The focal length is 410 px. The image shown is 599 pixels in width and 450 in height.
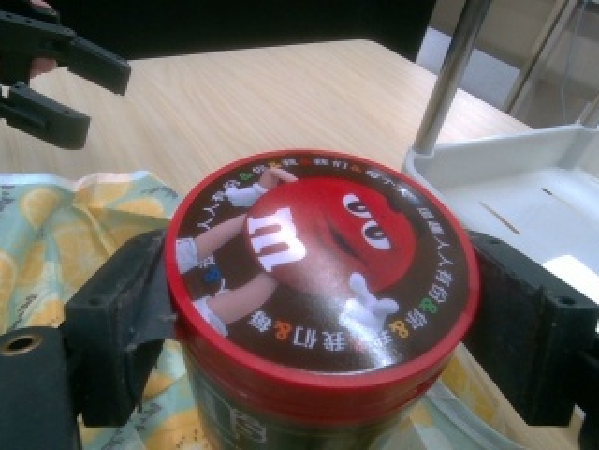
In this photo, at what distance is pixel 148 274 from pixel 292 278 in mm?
28

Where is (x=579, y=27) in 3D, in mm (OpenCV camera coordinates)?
(823, -584, 1250)

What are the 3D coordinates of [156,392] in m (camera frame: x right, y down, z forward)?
(-0.071, 0.083, 0.196)

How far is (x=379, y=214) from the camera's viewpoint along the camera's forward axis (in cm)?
9.0

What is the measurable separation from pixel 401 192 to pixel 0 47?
0.276m

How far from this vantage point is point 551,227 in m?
0.282

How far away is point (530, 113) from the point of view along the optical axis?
1.452m

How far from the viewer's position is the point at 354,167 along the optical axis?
0.100m

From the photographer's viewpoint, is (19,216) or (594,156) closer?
(19,216)

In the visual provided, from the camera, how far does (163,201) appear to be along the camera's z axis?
0.714 ft

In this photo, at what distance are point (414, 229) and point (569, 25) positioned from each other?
5.056 ft

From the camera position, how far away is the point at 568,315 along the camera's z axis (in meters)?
0.068

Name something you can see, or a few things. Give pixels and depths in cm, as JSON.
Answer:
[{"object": "red printed lid", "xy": [324, 272], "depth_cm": 7.7}]

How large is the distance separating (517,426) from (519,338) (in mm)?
155

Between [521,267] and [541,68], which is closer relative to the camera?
[521,267]

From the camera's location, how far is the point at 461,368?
0.206 metres

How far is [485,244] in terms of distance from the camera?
89 mm

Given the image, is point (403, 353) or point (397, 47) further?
point (397, 47)
